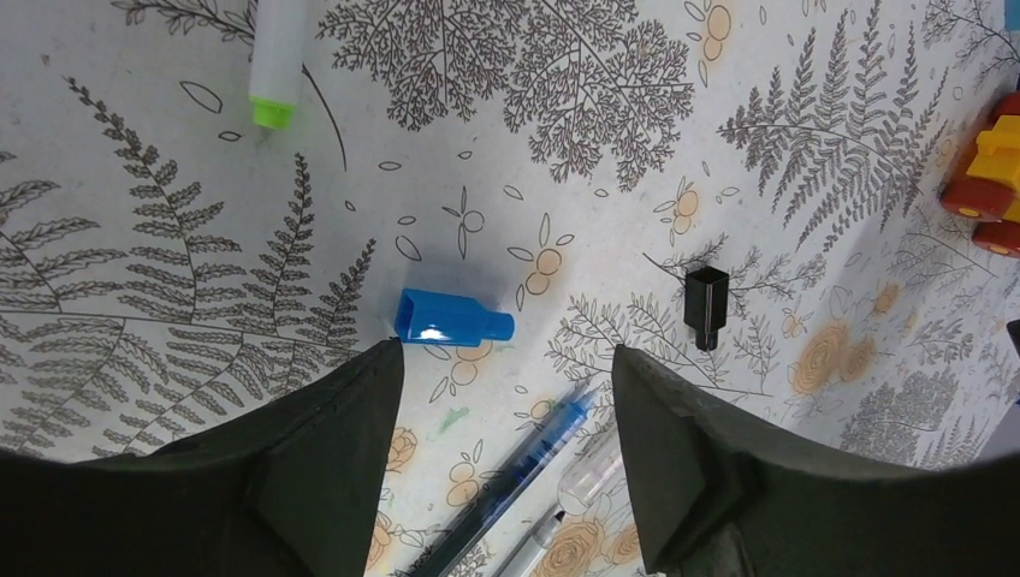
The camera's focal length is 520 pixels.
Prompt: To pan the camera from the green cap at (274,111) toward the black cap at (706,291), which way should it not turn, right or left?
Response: left

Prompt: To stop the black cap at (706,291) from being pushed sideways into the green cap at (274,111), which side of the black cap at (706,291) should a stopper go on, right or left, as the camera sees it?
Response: left

